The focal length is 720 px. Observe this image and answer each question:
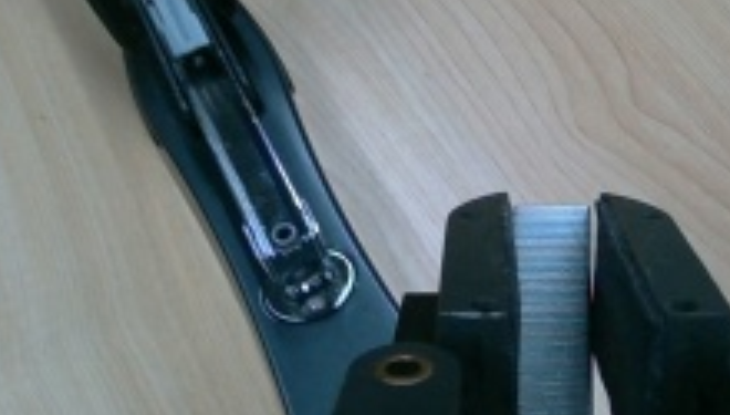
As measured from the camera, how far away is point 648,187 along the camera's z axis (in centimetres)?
24.6

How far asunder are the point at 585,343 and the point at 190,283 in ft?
0.585

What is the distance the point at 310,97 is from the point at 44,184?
0.323ft

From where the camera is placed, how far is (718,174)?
244 millimetres

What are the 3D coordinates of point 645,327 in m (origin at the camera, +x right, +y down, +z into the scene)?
(0.030, 0.013, 0.073)

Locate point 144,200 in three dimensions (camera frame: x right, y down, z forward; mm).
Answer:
(-76, -2, 272)

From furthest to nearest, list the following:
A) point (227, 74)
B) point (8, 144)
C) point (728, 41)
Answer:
point (8, 144), point (728, 41), point (227, 74)

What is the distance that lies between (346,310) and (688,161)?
134mm

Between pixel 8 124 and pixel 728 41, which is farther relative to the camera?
pixel 8 124

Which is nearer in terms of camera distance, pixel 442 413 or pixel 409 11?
pixel 442 413

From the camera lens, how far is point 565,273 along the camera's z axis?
0.326ft

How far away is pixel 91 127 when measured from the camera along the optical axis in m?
0.290

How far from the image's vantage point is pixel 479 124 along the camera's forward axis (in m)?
0.268

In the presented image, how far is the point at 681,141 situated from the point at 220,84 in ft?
0.534

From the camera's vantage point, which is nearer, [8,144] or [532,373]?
[532,373]

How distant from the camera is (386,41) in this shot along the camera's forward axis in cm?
29.3

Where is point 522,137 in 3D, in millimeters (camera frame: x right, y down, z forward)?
(59, -26, 263)

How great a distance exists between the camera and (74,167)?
28.3 cm

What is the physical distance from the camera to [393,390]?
68 mm

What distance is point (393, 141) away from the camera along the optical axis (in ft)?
0.885

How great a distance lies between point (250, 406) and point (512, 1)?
186 mm

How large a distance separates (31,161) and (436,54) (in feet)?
0.505

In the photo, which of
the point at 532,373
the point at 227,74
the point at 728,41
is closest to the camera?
the point at 532,373
